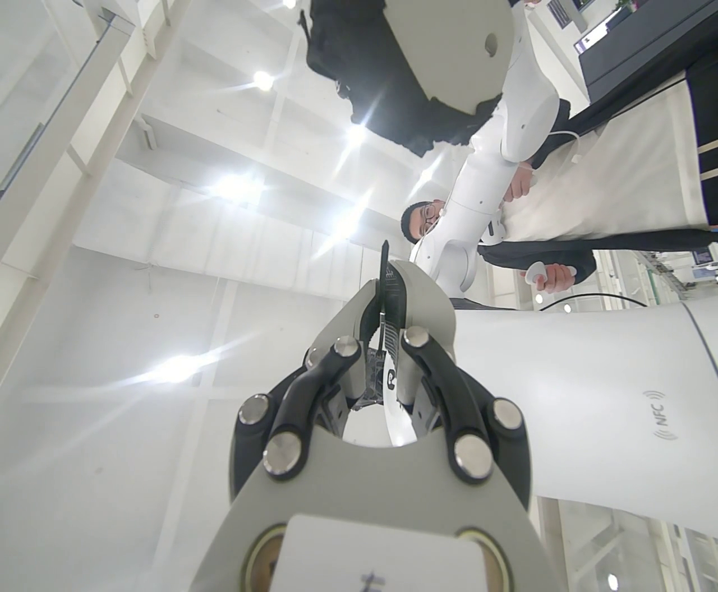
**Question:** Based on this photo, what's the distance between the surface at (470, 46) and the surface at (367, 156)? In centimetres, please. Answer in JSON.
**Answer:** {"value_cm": 577.3}

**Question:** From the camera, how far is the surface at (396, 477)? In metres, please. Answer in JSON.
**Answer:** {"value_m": 0.056}

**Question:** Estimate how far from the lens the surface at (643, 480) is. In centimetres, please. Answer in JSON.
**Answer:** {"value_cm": 21.8}

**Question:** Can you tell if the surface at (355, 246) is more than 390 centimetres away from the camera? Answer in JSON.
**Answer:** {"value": true}

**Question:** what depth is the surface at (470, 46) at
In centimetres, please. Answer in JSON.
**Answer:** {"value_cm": 7.1}

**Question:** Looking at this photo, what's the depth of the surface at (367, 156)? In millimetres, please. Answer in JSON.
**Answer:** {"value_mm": 5270}

